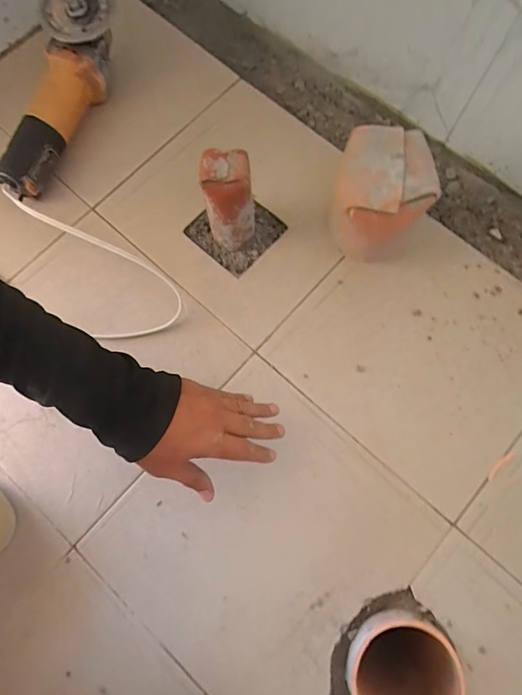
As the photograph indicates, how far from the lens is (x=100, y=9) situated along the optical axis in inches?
19.41

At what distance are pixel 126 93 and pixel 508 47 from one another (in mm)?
472

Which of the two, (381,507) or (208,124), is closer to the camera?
(381,507)

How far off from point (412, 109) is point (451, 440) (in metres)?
0.43

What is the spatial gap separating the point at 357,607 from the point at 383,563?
53 millimetres

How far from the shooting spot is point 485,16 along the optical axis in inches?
16.13

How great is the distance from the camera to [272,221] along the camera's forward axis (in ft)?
1.80

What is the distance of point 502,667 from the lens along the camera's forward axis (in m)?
0.42

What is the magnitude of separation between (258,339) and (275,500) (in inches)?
7.55

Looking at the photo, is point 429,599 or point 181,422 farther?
point 429,599

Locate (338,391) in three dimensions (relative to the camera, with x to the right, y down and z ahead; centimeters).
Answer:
(9.4, 5.4, 49.3)

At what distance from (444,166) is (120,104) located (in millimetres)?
466

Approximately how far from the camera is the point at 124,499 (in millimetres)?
464

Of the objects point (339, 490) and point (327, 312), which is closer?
point (339, 490)

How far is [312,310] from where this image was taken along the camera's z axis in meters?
0.53

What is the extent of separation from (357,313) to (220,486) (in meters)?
0.27

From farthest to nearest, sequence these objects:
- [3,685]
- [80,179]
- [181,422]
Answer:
[80,179] > [3,685] > [181,422]

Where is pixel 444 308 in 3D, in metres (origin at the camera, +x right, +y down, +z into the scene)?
(0.233, -0.049, 0.516)

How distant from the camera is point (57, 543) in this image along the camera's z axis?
0.45 meters

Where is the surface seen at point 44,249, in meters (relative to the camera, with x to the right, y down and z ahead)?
(-0.287, -0.130, 0.539)

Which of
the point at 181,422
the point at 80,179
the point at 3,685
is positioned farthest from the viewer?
the point at 80,179

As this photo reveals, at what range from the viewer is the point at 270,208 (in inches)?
21.85

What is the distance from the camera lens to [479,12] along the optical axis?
1.350ft
